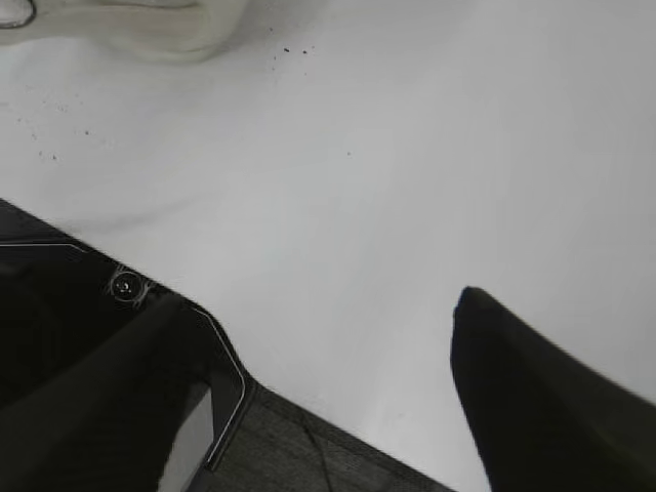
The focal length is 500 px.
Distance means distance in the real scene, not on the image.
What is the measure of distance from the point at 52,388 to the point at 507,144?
29.2cm

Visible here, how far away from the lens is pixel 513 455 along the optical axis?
0.295 ft

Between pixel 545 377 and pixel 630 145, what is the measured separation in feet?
0.970

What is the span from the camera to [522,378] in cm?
8.5

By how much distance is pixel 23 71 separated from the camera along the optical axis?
0.297 m

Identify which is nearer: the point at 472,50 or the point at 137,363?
the point at 137,363

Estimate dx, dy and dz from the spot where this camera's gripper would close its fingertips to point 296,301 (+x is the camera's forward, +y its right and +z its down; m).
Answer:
(0.182, -0.019, 0.020)

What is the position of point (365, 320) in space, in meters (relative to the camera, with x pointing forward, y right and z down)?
(0.305, 0.021, 0.056)

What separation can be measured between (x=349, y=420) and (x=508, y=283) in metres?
0.128

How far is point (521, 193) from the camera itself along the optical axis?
1.032 ft

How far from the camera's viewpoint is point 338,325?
0.998 feet

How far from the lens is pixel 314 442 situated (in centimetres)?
101.7

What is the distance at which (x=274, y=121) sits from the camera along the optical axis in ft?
1.007

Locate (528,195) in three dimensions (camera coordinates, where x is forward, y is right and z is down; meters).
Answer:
(0.315, 0.123, -0.020)

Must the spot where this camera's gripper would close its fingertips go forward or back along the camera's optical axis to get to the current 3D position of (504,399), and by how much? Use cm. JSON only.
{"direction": "back", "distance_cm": 2.8}

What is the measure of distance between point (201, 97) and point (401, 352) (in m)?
0.196

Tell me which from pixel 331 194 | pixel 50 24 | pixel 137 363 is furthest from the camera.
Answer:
pixel 331 194

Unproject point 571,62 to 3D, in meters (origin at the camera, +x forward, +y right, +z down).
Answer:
(0.320, 0.152, -0.104)

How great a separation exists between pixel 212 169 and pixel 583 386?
10.14 inches

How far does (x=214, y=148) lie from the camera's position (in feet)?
0.997

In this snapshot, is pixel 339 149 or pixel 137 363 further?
pixel 339 149

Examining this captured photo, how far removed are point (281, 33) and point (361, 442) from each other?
255 millimetres

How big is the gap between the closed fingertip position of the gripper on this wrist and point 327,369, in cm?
19.1

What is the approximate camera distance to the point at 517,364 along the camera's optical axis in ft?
0.286

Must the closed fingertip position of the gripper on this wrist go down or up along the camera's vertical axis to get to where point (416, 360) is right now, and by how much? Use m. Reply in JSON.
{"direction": "down", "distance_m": 0.055}

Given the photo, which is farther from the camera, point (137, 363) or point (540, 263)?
point (540, 263)

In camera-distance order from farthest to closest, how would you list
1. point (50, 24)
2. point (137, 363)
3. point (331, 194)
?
point (331, 194) → point (50, 24) → point (137, 363)
